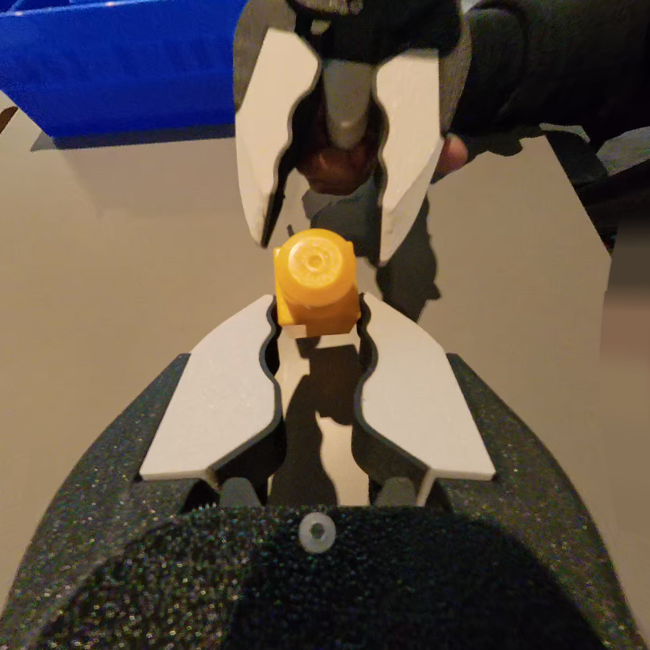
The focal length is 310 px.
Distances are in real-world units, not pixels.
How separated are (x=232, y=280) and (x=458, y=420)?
0.204 m

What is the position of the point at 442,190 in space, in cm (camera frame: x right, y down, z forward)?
(10.2, -11.7, 26.9)

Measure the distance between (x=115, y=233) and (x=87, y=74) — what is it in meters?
0.153

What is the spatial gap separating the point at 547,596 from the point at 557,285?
231 millimetres

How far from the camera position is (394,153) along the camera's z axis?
125 mm

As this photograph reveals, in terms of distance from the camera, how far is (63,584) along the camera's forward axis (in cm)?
4.6

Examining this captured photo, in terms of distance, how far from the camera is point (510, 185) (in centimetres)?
26.7

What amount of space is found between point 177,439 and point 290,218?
0.231m

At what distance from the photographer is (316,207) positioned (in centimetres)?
27.0

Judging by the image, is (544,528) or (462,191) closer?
(544,528)

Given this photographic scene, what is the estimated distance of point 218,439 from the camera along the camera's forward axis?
0.224 feet

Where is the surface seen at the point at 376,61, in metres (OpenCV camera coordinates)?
(0.024, -0.126, 0.148)

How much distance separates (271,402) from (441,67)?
15.3 cm

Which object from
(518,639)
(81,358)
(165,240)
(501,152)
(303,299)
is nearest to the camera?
(518,639)

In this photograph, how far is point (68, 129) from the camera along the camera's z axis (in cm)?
32.9

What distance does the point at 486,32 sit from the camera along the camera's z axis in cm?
23.7

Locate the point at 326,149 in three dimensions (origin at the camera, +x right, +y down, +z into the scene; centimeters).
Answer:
(0.1, -10.6, 18.4)

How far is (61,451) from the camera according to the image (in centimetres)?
18.9

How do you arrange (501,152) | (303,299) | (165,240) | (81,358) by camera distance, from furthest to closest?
(501,152), (165,240), (81,358), (303,299)

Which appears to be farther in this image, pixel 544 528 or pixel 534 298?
pixel 534 298

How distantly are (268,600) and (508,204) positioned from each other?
0.301m

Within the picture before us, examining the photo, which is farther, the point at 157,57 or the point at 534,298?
the point at 157,57

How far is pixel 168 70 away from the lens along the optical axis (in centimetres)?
27.9
